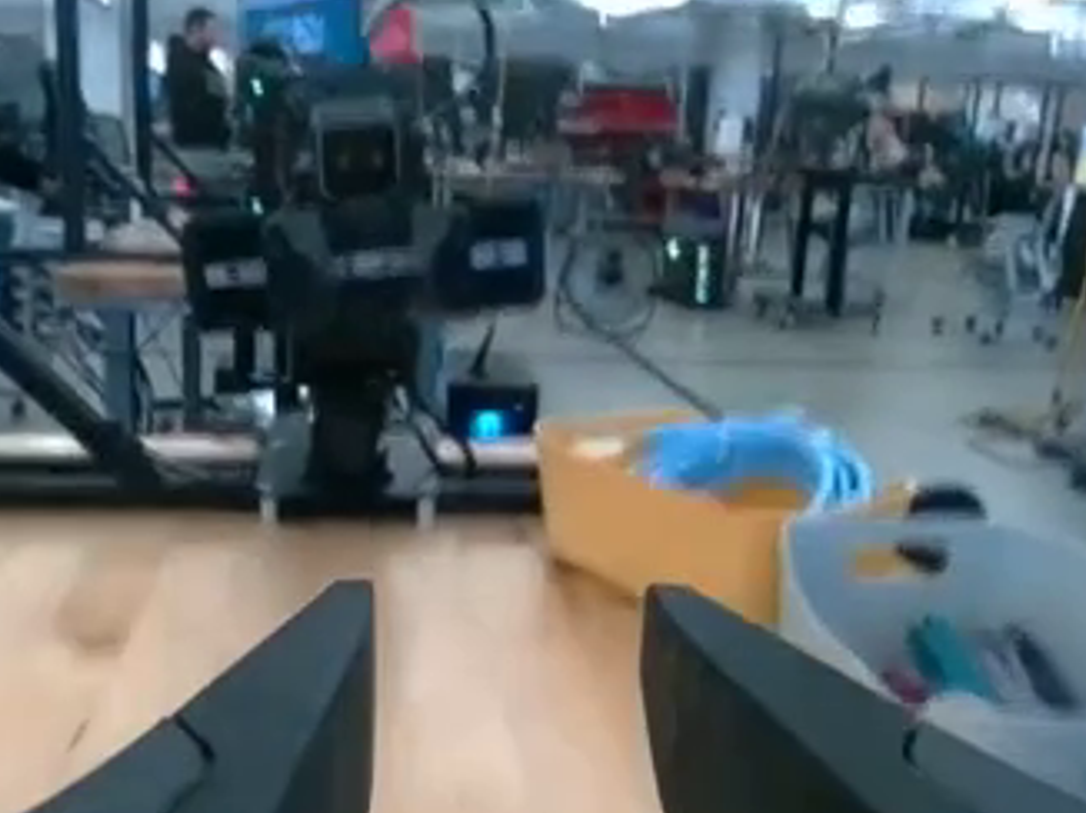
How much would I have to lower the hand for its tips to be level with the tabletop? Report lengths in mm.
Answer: 212 millimeters
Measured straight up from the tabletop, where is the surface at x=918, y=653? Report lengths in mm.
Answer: 18 millimeters
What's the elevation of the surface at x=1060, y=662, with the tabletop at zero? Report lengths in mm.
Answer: 32 millimeters
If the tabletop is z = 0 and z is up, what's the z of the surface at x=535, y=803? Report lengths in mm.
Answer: 0 millimeters
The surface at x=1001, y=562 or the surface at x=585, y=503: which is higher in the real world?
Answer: the surface at x=1001, y=562
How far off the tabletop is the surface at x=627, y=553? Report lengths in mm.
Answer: 24 millimeters
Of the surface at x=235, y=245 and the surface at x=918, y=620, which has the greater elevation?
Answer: the surface at x=235, y=245
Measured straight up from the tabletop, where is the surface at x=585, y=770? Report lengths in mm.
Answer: 0 millimeters
